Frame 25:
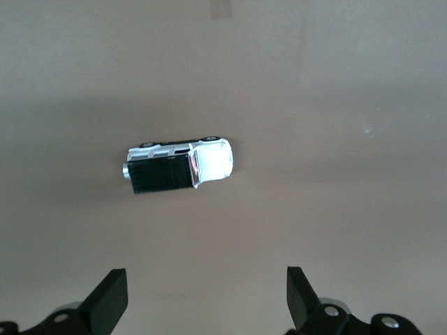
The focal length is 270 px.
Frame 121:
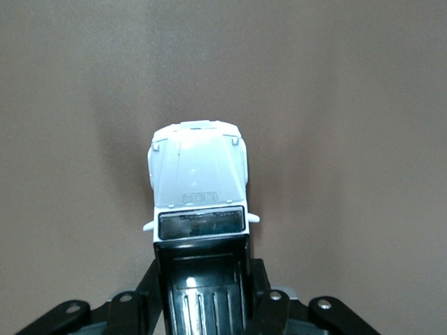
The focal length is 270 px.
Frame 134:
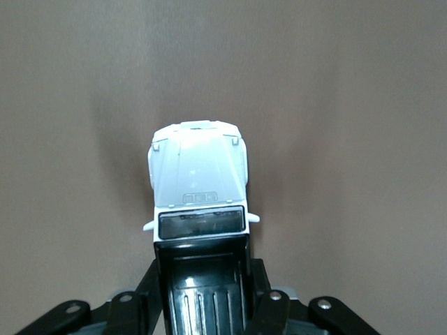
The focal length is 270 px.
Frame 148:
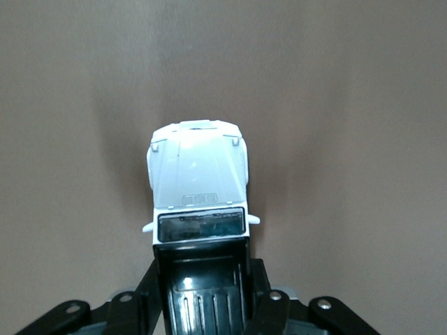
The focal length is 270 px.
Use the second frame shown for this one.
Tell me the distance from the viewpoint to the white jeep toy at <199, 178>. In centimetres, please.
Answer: 12.9
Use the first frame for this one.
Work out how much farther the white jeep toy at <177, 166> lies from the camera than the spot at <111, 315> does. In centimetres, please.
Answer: 18.3
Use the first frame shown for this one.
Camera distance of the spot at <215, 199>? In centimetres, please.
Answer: 37.9
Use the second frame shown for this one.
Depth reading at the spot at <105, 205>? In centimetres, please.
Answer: 16.2
